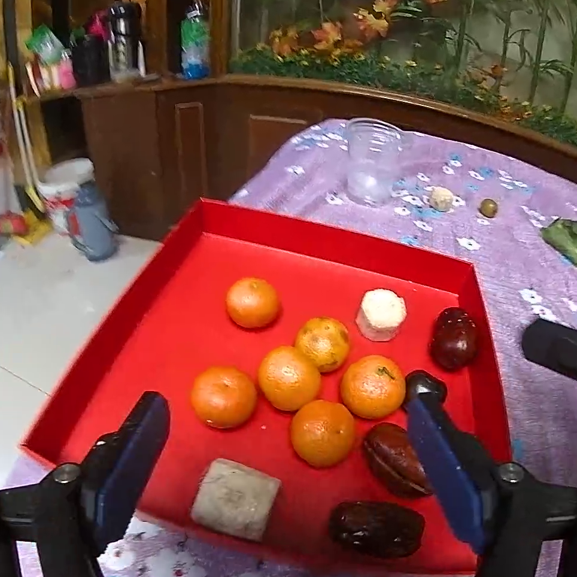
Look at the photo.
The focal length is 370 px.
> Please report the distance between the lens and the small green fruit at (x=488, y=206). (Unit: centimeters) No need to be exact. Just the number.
41
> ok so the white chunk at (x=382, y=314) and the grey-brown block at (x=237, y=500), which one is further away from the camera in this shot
white chunk
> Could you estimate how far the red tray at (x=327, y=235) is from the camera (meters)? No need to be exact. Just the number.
0.29
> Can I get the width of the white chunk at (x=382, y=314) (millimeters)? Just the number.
30
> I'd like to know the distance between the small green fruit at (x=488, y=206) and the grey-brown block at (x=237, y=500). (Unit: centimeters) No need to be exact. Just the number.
44
